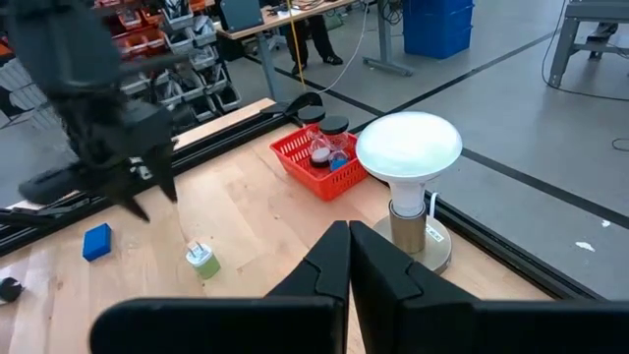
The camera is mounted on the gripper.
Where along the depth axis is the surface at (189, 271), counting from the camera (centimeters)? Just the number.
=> 43.8
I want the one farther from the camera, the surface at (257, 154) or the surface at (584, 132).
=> surface at (584, 132)
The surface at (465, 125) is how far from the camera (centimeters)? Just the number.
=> 211.6
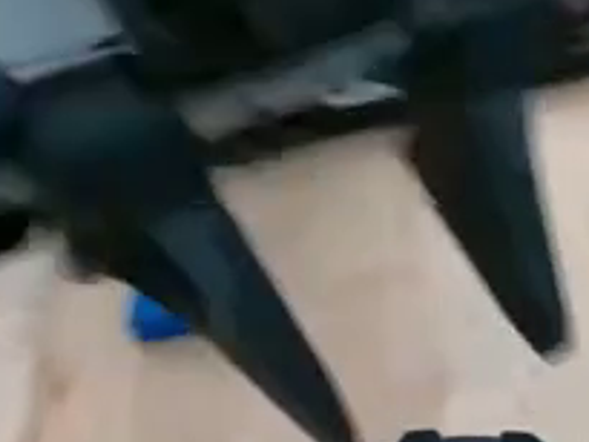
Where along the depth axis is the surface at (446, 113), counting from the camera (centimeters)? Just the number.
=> 21.2
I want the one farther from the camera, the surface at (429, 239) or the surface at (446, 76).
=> surface at (429, 239)
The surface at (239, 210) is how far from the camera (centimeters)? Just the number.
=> 53.5
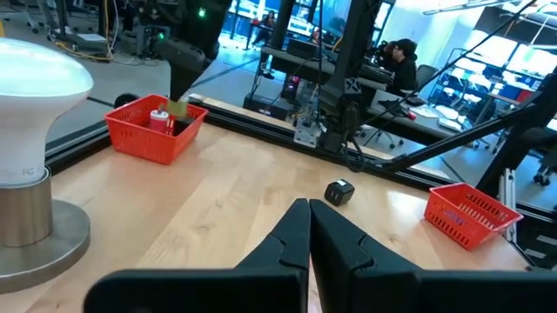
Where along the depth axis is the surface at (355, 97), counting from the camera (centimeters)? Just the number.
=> 59.1
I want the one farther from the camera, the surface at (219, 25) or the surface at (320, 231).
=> surface at (219, 25)
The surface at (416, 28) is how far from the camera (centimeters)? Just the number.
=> 399.3
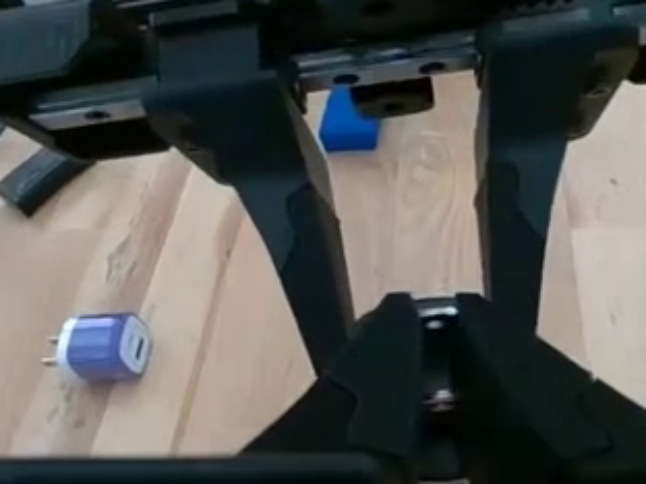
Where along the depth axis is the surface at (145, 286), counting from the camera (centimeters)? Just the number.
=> 39.5
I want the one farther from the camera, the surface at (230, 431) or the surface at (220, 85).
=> surface at (230, 431)
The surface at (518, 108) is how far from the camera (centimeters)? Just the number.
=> 13.0
